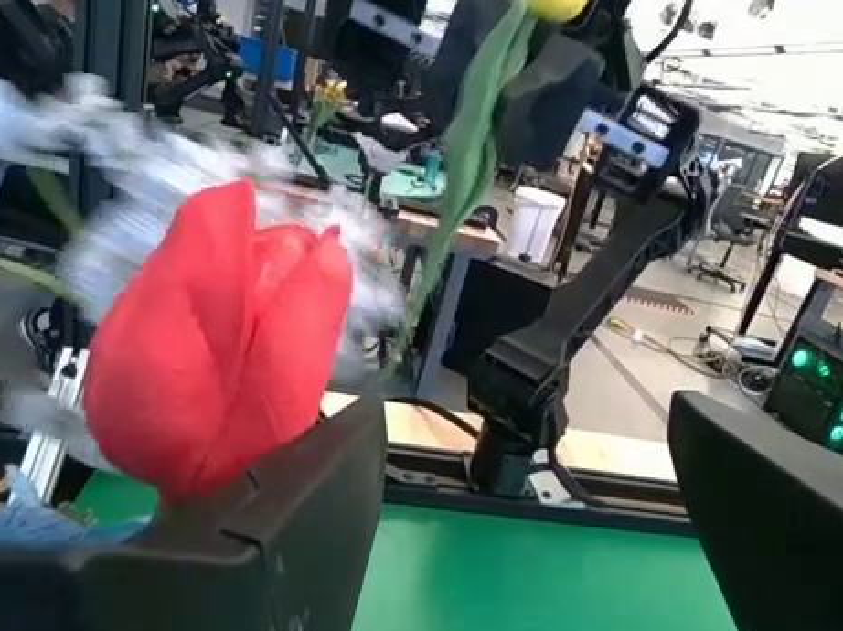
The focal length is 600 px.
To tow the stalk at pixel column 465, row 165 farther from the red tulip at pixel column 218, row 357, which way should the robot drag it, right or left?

Right

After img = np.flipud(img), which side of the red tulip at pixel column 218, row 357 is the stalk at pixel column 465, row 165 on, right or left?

Right

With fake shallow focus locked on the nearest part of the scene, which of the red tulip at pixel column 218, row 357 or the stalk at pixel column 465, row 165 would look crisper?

The red tulip

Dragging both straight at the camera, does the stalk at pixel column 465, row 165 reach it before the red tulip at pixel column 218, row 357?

No

